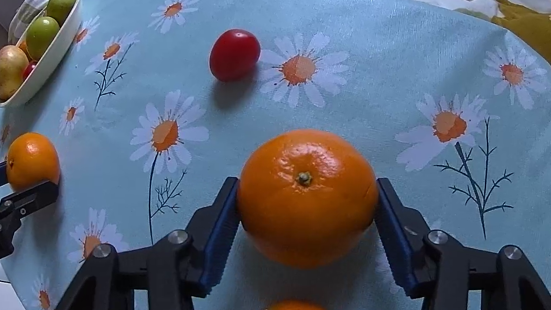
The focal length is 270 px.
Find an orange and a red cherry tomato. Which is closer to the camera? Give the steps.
Orange: pixel (308, 193), depth ≈ 9.2 cm
Red cherry tomato: pixel (234, 56), depth ≈ 15.6 cm
Compare the depths: 9.2 < 15.6
Answer: orange
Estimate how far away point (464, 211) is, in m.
0.120
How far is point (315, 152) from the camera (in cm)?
10.2
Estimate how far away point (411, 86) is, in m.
0.157
